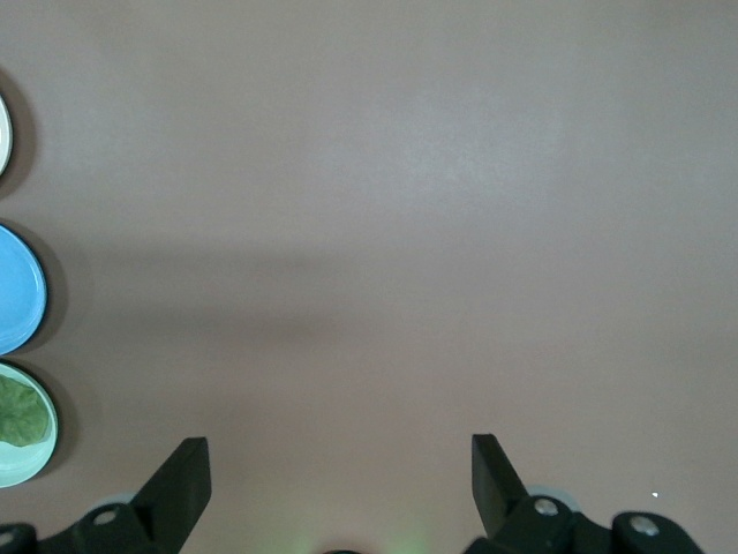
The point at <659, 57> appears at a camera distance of 575 millimeters.
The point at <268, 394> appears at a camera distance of 653 millimeters.
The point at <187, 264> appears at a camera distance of 618 millimeters.
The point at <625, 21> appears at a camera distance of 567 millimeters.
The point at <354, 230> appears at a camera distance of 612 millimeters.
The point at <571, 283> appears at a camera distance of 628 millimeters.
